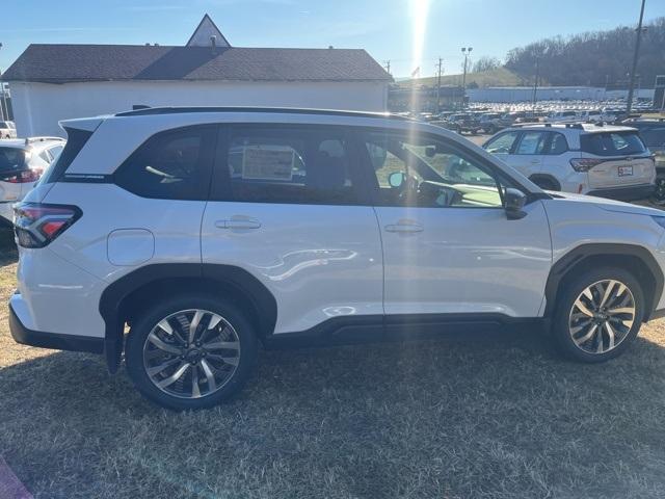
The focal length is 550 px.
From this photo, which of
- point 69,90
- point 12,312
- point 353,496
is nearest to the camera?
point 353,496

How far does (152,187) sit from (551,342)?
10.2 feet

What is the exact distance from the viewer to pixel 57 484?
282 centimetres

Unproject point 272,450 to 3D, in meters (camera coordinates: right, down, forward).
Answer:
(-0.34, 1.16, 3.14)

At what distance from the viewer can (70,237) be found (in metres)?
3.18

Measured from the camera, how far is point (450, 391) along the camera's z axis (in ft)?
12.4

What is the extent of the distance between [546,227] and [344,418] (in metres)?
1.88

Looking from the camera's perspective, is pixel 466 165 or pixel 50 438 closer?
pixel 50 438

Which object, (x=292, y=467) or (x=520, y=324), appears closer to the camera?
(x=292, y=467)

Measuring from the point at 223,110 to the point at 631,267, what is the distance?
3244 millimetres

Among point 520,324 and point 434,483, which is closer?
point 434,483

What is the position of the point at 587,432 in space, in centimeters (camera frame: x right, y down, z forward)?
(154, 111, 330)

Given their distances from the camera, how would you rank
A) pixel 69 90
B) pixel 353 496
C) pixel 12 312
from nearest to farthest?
pixel 353 496 < pixel 12 312 < pixel 69 90

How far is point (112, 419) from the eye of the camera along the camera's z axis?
342 cm

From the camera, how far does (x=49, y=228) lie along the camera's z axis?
3.19 m

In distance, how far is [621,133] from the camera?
9141 millimetres

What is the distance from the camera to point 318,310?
3504 mm

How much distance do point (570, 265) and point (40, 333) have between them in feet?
11.6

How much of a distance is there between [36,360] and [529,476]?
3650 mm

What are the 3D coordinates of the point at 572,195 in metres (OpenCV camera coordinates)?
(1.88, -0.42, 4.28)

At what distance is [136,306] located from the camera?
3436 mm

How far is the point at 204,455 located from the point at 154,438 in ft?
1.20

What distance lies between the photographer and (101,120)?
3375 mm
